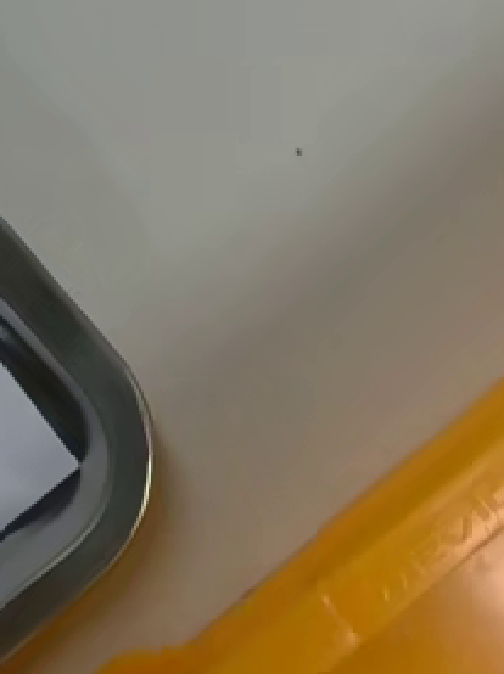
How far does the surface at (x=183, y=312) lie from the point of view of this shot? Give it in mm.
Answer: 253 mm
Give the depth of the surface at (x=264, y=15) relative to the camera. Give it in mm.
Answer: 252 mm
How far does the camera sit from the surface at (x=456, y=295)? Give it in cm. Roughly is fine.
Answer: 27 cm
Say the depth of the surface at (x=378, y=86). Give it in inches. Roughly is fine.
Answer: 10 in
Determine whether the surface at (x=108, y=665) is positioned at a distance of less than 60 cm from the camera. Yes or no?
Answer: yes
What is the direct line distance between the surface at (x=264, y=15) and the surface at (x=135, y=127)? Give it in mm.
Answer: 43 mm
